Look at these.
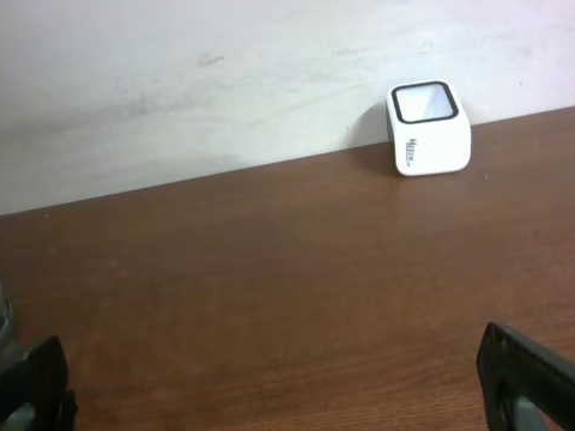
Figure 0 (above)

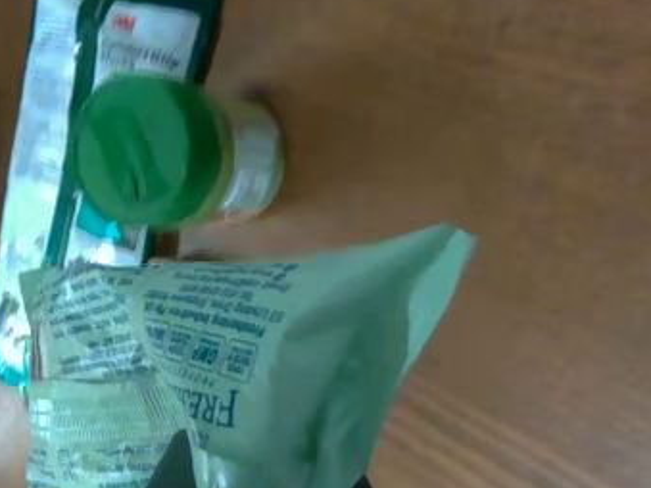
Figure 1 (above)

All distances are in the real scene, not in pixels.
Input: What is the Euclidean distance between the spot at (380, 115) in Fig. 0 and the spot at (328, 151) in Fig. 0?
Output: Measured in 3D, the distance from the spot at (380, 115) in Fig. 0 to the spot at (328, 151) in Fig. 0 is 95 mm.
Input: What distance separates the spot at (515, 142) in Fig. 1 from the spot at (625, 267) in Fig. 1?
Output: Straight-line distance, the spot at (515, 142) in Fig. 1 to the spot at (625, 267) in Fig. 1: 66 mm.
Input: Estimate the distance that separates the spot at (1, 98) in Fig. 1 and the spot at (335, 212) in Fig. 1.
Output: A straight line from the spot at (1, 98) in Fig. 1 to the spot at (335, 212) in Fig. 1 would be 264 mm long.
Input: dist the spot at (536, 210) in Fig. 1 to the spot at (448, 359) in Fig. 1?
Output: Taking depth into account, the spot at (536, 210) in Fig. 1 and the spot at (448, 359) in Fig. 1 are 76 mm apart.
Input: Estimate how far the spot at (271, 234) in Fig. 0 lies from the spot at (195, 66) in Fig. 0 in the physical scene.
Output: The straight-line distance between the spot at (195, 66) in Fig. 0 and the spot at (271, 234) in Fig. 0 is 277 mm.
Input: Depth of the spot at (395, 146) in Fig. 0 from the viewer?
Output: Judging by eye, the spot at (395, 146) in Fig. 0 is 506 mm from the camera.
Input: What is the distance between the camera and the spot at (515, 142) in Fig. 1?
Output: The camera is separated from the spot at (515, 142) in Fig. 1 by 274 mm.
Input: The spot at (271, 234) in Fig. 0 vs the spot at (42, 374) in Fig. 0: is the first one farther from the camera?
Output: Yes.
